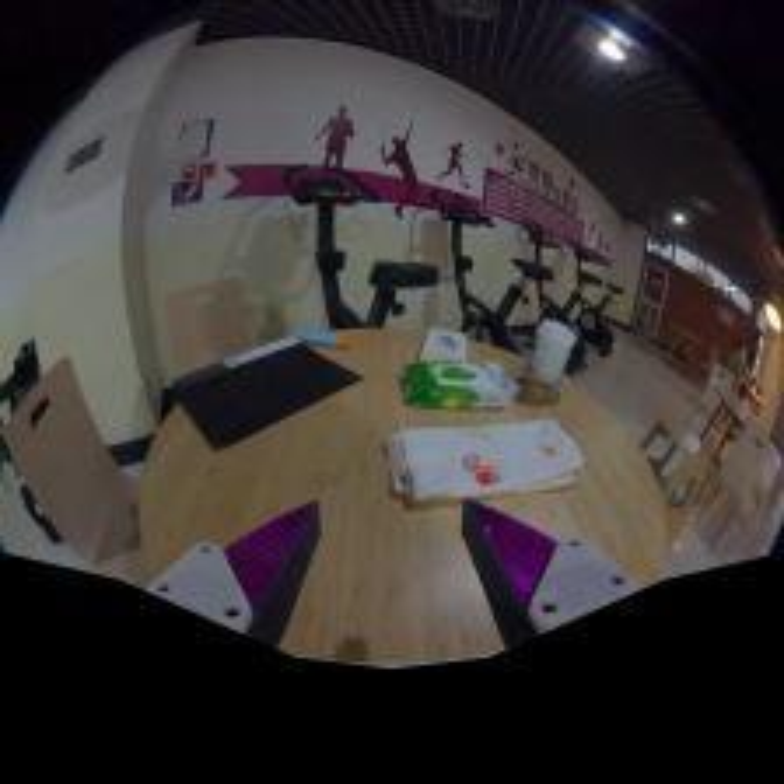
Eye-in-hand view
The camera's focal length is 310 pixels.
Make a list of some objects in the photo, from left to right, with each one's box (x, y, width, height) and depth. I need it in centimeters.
1. wooden chair: [168, 276, 84, 98]; 113.7 cm
2. black mat: [178, 343, 182, 105]; 46.4 cm
3. black exercise bike: [284, 164, 154, 165]; 138.7 cm
4. folded white cloth: [388, 420, 196, 80]; 38.7 cm
5. green wet wipes pack: [402, 360, 116, 50]; 54.1 cm
6. black exercise bike: [430, 189, 123, 165]; 212.2 cm
7. black exercise bike: [511, 220, 91, 154]; 278.2 cm
8. white cup: [532, 318, 46, 67]; 55.9 cm
9. black exercise bike: [574, 245, 49, 112]; 360.8 cm

